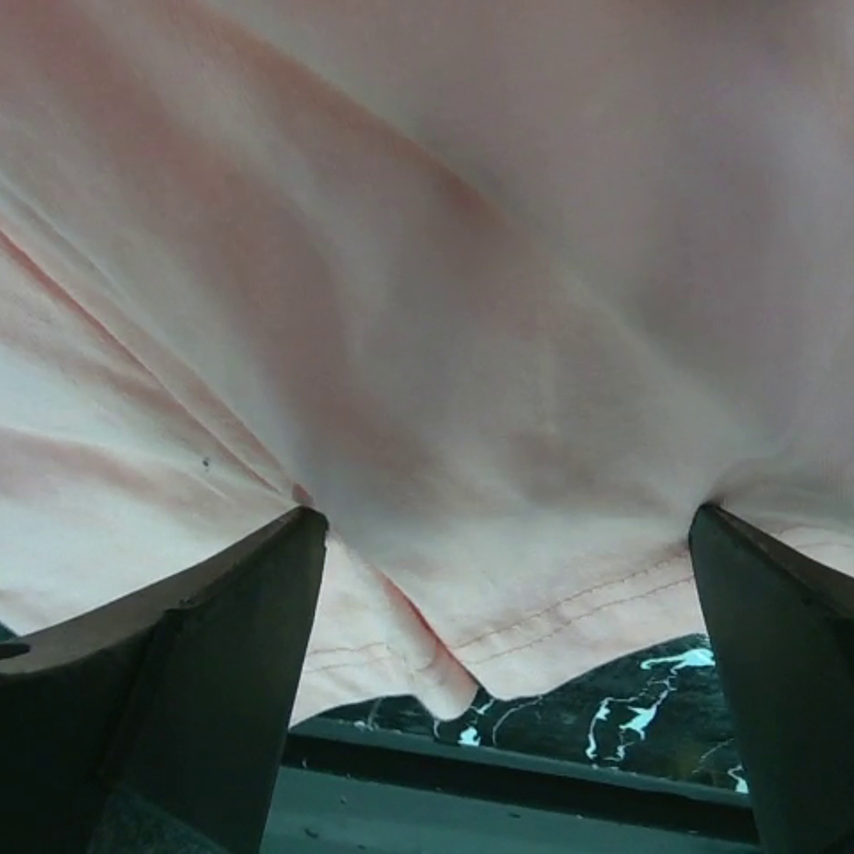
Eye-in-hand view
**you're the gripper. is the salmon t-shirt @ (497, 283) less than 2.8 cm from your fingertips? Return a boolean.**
False

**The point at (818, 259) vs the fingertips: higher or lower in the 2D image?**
Higher

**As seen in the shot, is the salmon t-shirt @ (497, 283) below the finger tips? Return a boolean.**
False

